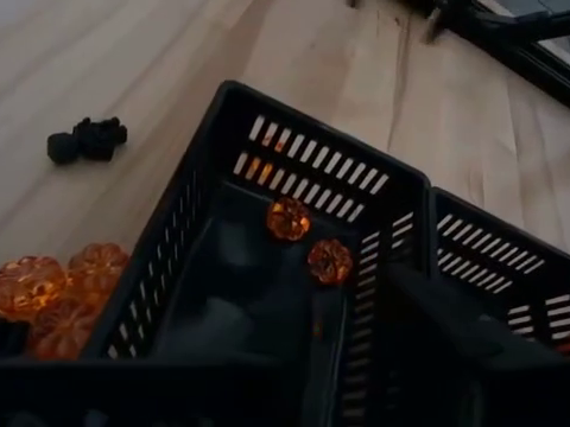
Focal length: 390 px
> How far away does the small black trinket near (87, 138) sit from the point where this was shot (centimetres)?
18.9
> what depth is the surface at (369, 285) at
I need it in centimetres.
19.4
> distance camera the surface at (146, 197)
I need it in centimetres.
19.5
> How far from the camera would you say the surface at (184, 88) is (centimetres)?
24.0
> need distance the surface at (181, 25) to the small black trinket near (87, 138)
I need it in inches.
4.8
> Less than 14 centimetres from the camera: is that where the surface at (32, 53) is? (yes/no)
No
